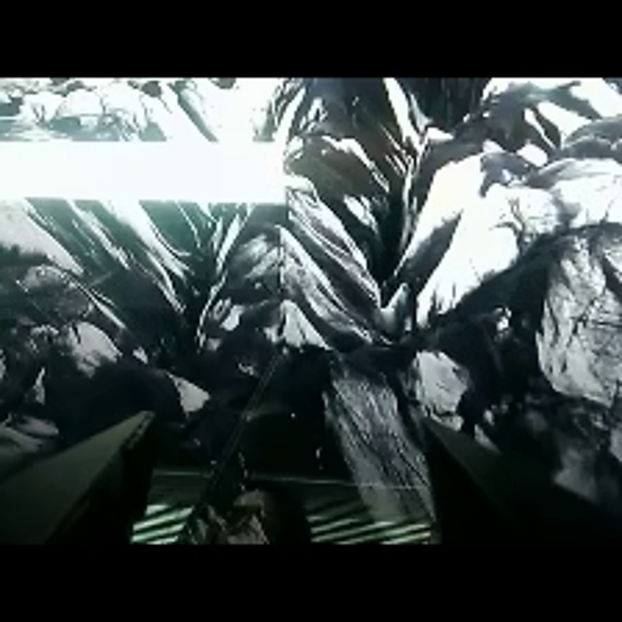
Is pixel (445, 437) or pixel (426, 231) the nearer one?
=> Pixel (445, 437)
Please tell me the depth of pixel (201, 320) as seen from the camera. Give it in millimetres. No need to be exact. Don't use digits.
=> Three hundred twenty-six millimetres
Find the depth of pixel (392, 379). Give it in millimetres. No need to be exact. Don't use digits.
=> Three hundred sixteen millimetres
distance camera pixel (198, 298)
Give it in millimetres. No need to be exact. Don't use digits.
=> Three hundred twenty-one millimetres
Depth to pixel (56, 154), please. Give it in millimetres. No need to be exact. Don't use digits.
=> Three hundred four millimetres
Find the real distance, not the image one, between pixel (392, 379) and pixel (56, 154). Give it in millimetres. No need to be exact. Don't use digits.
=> One hundred ninety-five millimetres
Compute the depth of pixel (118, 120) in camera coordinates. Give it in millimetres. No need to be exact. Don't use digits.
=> Two hundred ninety millimetres
